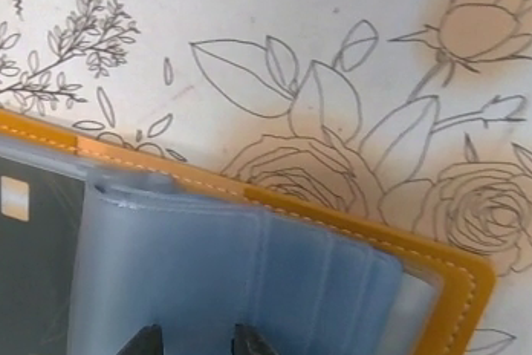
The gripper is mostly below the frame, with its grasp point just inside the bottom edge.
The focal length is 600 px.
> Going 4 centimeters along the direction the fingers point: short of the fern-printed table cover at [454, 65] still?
Nope.
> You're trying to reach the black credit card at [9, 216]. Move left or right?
left
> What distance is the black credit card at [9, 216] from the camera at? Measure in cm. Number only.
16
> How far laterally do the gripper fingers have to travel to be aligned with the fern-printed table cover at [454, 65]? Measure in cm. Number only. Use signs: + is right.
5
